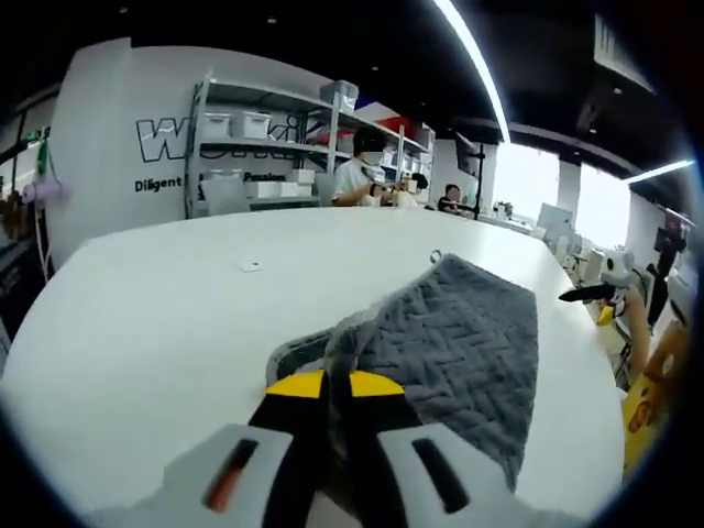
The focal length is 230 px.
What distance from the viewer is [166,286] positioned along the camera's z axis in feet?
0.885

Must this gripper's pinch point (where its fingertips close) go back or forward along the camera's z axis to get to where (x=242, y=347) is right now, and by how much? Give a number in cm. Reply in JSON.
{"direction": "forward", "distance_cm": 6.8}

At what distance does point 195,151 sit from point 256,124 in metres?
0.583

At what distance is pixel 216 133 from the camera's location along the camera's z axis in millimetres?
1522

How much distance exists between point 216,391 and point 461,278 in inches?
12.31

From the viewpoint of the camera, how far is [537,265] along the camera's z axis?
56.3cm

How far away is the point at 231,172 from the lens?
1.857 meters

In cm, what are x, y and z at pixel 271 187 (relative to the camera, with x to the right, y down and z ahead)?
(-72.0, -76.6, 212.1)

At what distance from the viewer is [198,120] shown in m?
1.287

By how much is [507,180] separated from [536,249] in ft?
18.115

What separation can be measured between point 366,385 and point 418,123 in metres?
5.840

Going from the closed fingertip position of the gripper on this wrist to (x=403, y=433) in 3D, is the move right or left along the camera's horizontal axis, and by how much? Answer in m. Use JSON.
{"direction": "right", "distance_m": 0.021}

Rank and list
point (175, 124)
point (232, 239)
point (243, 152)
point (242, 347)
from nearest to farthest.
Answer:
1. point (242, 347)
2. point (232, 239)
3. point (175, 124)
4. point (243, 152)

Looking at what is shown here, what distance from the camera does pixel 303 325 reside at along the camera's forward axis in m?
0.238

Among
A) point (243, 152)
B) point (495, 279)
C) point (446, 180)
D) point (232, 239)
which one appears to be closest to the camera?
point (495, 279)

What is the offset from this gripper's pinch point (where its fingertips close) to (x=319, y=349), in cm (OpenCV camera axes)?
(-1.5, 1.1, 3.7)

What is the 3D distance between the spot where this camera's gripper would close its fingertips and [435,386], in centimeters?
6.9

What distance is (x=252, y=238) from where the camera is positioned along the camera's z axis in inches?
21.35

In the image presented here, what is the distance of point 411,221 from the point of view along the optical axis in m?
1.038

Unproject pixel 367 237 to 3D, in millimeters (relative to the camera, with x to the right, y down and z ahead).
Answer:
(66, -78, 637)

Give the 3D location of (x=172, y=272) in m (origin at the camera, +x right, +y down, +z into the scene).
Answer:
(-0.293, 0.012, 0.316)

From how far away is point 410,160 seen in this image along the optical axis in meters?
3.839

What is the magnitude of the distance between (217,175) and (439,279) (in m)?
2.147

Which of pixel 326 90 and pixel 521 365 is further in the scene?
pixel 326 90

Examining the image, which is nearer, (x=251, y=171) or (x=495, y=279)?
(x=495, y=279)

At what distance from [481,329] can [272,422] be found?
0.204m

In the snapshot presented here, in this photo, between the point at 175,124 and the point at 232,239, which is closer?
the point at 232,239
